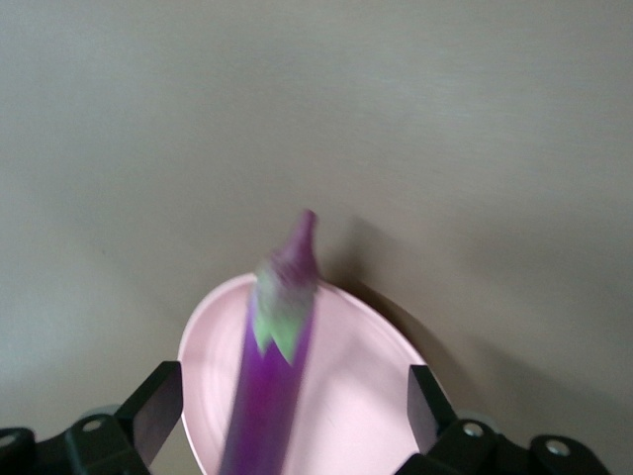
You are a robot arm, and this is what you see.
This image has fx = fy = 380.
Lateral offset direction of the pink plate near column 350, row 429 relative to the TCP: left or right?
Right.

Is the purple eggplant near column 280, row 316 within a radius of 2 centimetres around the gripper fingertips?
Nope.

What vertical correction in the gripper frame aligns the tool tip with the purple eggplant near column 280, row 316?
Up 27 millimetres.

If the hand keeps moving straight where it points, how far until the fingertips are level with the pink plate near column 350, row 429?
Around 66 millimetres.

